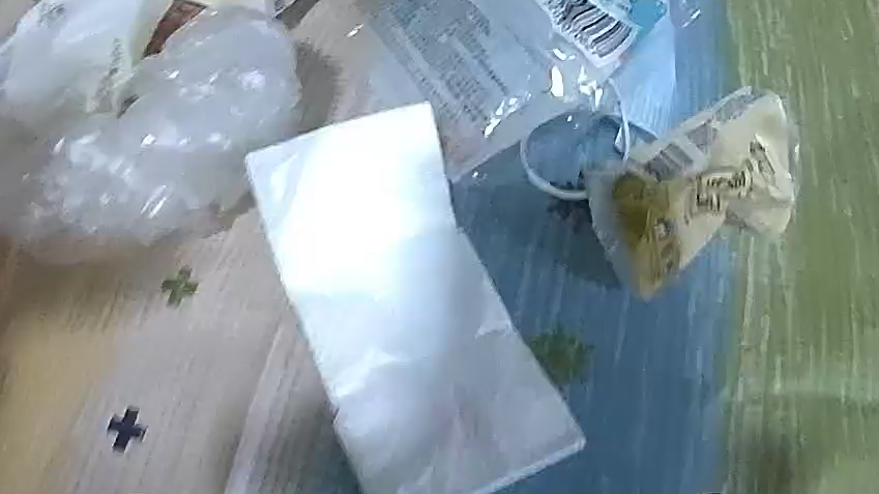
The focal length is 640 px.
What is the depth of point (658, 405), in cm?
18.6
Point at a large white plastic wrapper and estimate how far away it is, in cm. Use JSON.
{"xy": [444, 407], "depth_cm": 18.6}
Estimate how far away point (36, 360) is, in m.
0.227
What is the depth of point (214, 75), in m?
0.196
